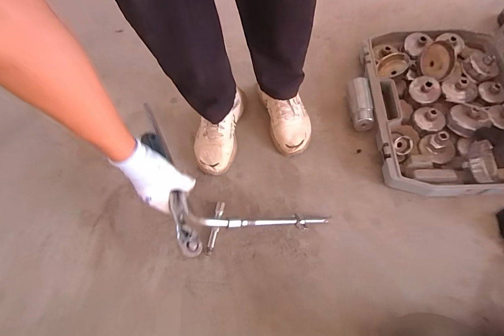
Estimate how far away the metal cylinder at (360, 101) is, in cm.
72.2
